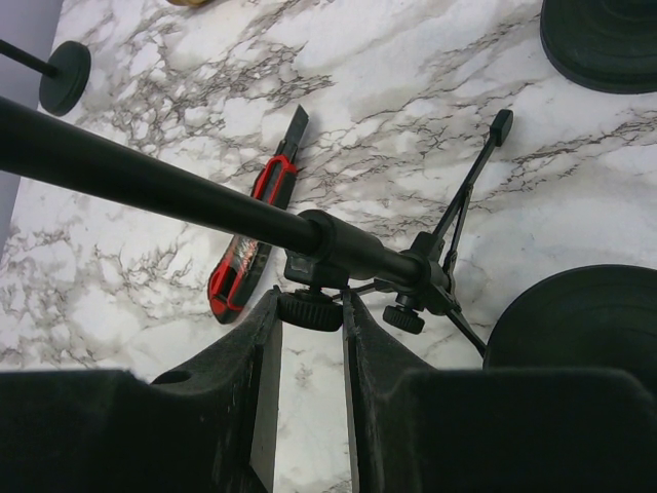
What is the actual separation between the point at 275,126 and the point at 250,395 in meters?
0.310

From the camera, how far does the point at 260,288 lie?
33.6cm

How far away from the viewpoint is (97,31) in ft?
1.856

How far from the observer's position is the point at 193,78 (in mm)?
431

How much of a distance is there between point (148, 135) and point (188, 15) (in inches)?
5.69

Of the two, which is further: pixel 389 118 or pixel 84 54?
pixel 84 54

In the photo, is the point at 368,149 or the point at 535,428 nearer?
the point at 535,428

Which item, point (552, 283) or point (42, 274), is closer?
point (552, 283)

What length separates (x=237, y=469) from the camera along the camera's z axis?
72 millimetres

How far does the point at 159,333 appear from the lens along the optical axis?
0.390 metres

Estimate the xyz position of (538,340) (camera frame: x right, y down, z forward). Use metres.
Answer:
(0.108, 0.048, 0.209)

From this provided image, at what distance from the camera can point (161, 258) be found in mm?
407

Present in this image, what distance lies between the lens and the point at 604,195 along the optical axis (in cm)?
22.3

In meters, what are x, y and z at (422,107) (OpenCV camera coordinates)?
(0.065, -0.102, 0.289)

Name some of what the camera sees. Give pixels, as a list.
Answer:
- red box cutter (258, 248)

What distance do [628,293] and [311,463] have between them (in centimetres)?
22.5

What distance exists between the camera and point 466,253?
0.839 ft

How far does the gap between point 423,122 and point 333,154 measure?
0.075 meters
